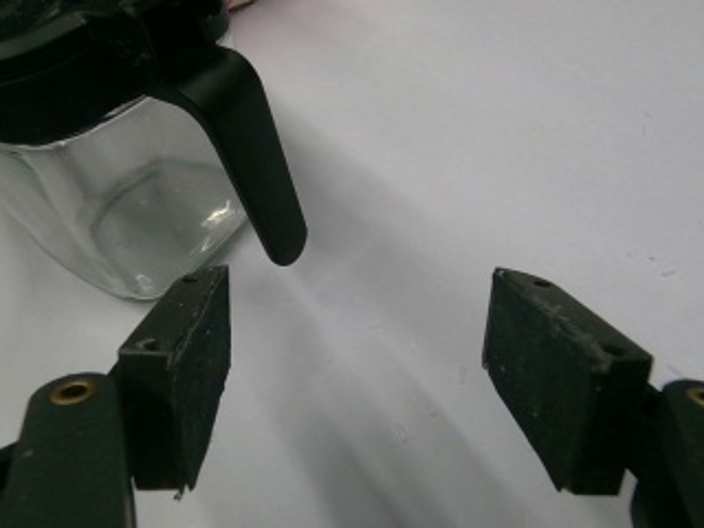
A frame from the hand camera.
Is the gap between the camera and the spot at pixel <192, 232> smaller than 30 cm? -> yep
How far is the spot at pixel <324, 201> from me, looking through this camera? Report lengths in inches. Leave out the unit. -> 7
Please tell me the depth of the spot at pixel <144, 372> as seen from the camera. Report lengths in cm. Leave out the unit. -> 6
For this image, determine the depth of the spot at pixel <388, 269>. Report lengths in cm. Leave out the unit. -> 16
